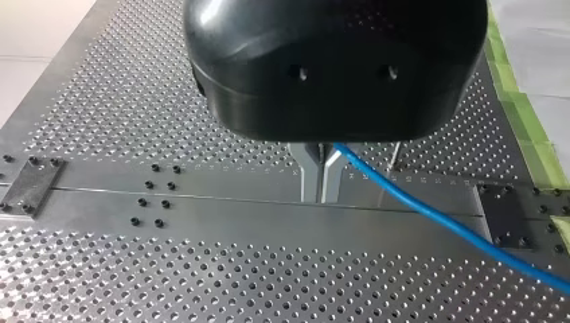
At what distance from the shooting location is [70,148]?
1.964ft

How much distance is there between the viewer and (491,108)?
0.67 meters

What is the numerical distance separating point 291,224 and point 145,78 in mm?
388

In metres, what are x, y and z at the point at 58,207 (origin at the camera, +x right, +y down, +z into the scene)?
(-0.299, 0.044, 0.531)

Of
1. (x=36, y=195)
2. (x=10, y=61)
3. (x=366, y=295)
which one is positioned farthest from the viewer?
(x=10, y=61)

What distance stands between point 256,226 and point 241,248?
0.04m

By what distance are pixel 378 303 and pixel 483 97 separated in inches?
16.76

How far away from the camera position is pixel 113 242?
499mm

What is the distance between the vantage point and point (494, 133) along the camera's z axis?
0.64 metres

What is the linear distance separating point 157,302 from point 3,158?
334mm

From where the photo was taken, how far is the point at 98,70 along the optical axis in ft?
2.36

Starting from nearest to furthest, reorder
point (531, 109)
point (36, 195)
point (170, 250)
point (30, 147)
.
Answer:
point (170, 250) < point (36, 195) < point (30, 147) < point (531, 109)

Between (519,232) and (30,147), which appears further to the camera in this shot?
(30,147)

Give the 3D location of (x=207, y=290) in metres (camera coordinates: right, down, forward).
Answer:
(-0.093, 0.132, 0.466)

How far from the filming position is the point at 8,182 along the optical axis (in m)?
0.56

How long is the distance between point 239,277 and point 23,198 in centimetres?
30.8

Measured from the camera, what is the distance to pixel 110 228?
1.681ft

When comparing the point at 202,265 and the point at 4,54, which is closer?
the point at 202,265

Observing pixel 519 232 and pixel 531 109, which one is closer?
pixel 519 232

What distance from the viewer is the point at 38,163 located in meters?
0.57

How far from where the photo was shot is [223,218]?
20.66 inches

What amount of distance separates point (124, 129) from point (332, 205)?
1.114ft

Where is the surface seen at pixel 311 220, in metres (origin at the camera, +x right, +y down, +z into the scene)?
(0.028, 0.059, 0.527)
